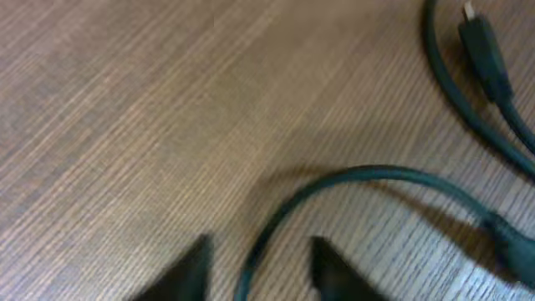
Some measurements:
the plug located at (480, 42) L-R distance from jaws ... Right: 4.1 inches.
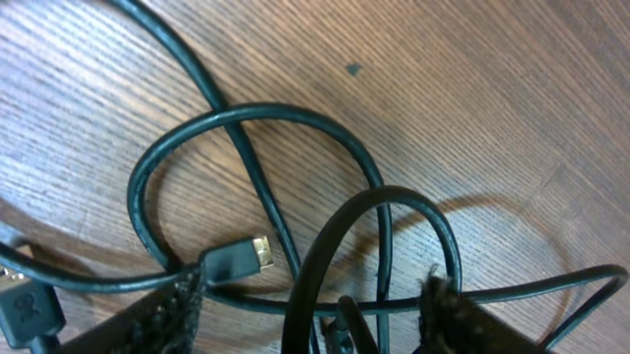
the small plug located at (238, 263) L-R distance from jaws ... Left: 1.2 inches.
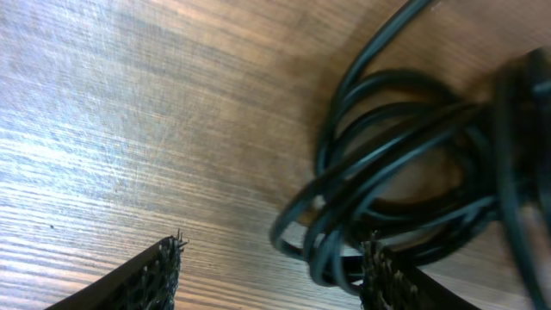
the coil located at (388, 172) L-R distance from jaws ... Right: 1.8 inches.
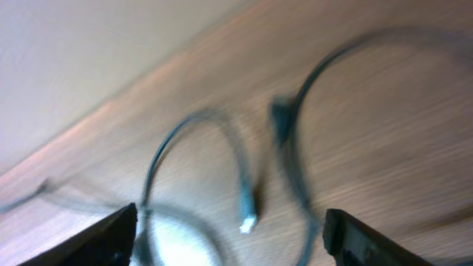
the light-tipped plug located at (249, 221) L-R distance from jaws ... Right: 0.5 inches.
